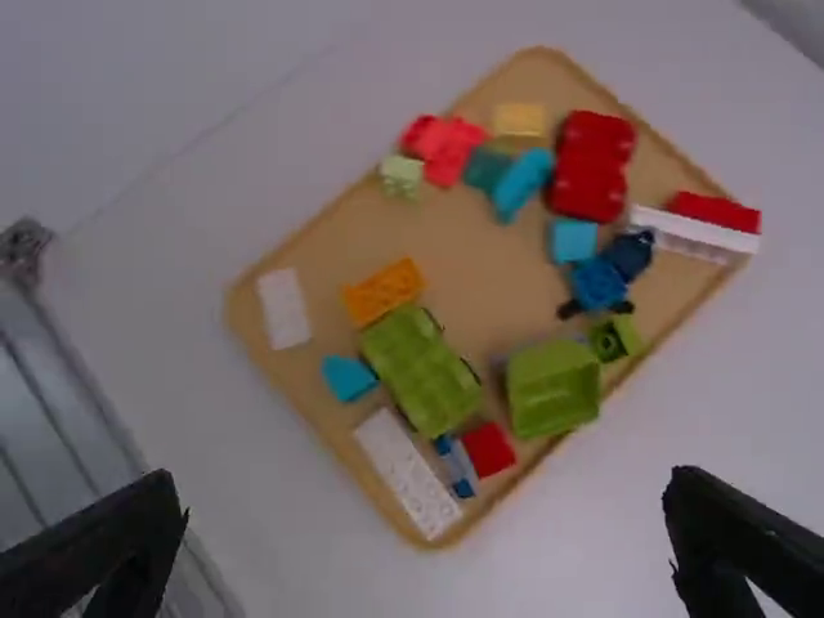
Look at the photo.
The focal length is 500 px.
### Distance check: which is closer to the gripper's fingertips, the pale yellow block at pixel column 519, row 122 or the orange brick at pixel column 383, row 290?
orange brick

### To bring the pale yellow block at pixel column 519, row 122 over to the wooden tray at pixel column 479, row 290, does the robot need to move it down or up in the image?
down

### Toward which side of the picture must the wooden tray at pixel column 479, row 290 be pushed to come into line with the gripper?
left

